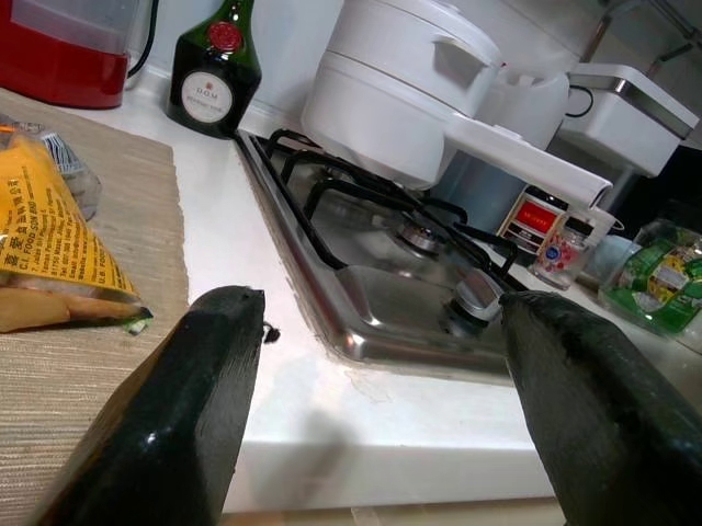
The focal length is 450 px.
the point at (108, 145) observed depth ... 33.0 centimetres
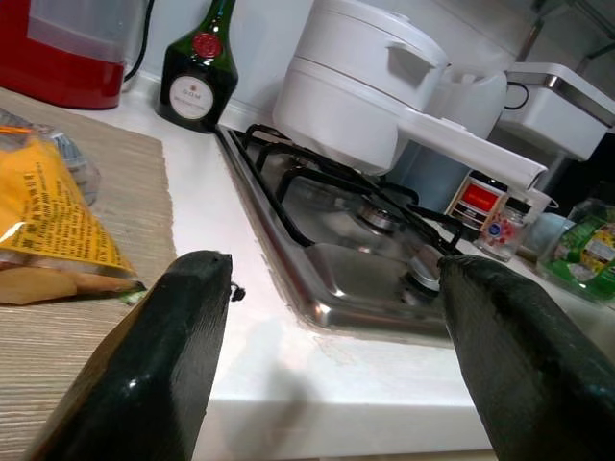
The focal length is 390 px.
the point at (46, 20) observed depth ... 34.7 centimetres
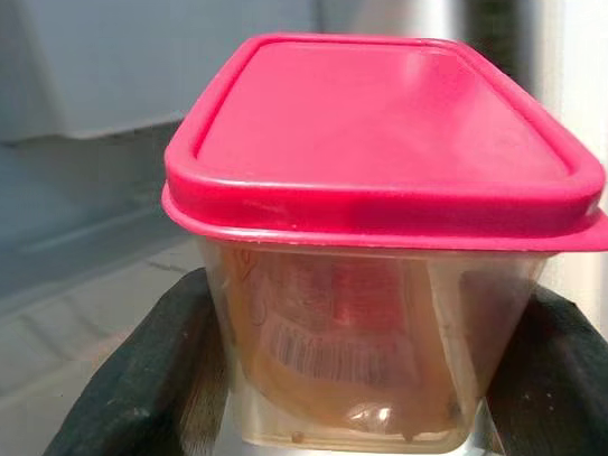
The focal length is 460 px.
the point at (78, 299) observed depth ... 33.3 centimetres
